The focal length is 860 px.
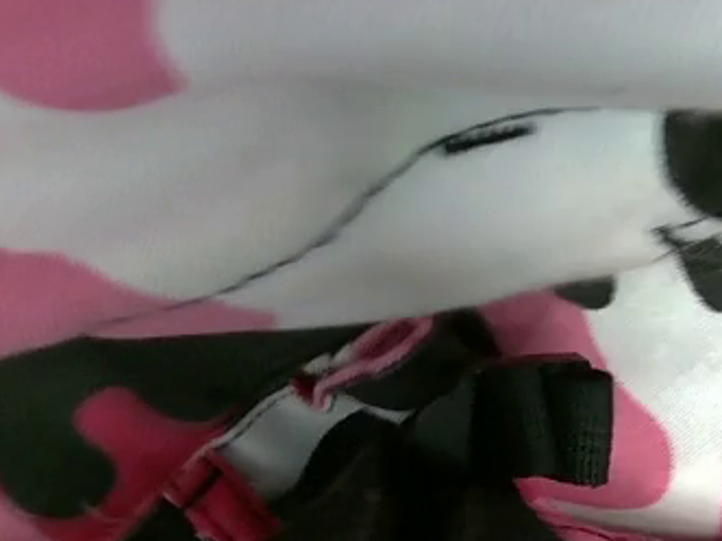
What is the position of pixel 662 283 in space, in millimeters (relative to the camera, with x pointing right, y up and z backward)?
(47, -2, -130)

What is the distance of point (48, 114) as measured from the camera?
0.397 ft

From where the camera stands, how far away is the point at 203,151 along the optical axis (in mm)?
120

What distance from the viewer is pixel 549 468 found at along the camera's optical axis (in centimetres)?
12.4

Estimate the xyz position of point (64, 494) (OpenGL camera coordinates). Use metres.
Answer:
(-0.054, -0.041, -0.159)

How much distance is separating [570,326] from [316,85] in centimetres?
5.5

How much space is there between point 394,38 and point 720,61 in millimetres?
38

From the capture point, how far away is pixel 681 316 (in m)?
0.132

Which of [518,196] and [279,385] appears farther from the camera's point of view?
[279,385]

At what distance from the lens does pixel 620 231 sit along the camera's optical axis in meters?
0.116

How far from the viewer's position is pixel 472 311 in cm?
13.4

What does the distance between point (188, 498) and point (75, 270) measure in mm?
48

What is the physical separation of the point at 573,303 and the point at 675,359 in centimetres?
2.1

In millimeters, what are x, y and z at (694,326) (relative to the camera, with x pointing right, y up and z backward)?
(54, -9, -133)

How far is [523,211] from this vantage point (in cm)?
11.7

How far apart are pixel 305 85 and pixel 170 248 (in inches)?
1.24

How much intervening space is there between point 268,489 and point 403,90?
78mm

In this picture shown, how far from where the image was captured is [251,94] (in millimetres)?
115

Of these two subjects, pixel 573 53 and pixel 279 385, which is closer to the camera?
pixel 573 53

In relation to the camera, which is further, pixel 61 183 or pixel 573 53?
pixel 61 183

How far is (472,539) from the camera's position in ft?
0.305
